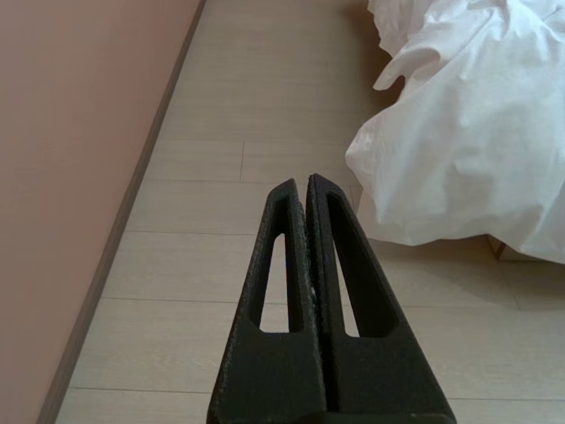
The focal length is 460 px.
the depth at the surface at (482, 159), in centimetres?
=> about 74.7 cm
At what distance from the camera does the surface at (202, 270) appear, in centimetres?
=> about 100.1 cm
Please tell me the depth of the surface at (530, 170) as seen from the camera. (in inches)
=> about 29.2 in
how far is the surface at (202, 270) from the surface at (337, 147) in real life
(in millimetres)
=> about 605 mm
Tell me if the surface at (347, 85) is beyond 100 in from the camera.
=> no
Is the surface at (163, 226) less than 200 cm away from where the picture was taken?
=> yes
